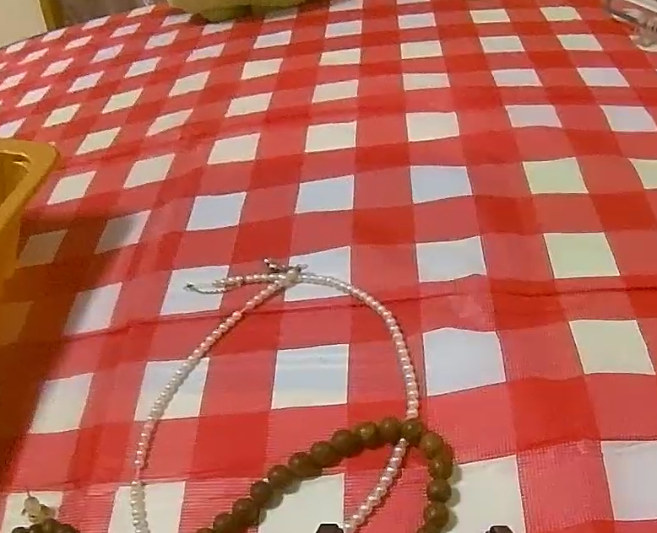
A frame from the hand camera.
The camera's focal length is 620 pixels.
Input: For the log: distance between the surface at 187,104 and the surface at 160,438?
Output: 26.7 cm.
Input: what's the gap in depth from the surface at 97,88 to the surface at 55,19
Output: 91.3 cm.
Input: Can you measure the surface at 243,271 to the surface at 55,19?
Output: 144.5 cm.
